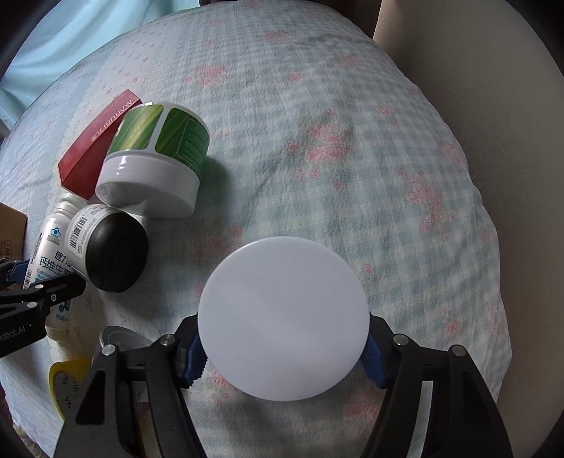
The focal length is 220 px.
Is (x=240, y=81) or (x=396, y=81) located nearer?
(x=240, y=81)

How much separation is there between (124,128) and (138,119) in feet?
0.036

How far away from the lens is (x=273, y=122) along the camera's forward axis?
0.520 feet

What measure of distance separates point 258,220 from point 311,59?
0.208 m

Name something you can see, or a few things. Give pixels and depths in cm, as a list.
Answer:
- silver tin (120, 338): 10.8 cm
- white round lid (283, 318): 7.3 cm
- flowered bedspread (352, 158): 15.2 cm

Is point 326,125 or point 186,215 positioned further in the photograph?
point 326,125

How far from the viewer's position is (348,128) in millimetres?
158

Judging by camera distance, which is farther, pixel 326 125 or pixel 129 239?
pixel 326 125

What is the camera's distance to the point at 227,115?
0.530 feet

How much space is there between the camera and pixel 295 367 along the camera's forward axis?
6.9 cm

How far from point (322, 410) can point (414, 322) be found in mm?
90

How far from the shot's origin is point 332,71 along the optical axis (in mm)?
179

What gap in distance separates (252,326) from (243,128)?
151 mm

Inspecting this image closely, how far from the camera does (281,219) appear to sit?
0.142 meters

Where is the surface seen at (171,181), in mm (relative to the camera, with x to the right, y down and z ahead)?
(-57, -31, 99)

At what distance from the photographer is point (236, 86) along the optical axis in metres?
0.170

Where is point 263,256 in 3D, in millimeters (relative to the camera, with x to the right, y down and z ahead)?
(-7, 6, 78)

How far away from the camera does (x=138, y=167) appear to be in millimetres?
86
